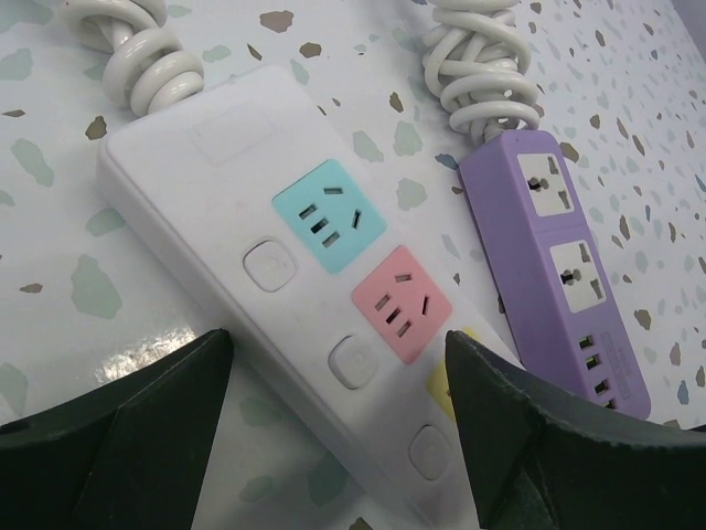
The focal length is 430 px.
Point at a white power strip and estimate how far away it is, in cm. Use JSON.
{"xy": [236, 182], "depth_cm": 13.8}
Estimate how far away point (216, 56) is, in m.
0.187
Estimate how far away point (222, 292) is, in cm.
12.7
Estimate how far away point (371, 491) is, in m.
0.154
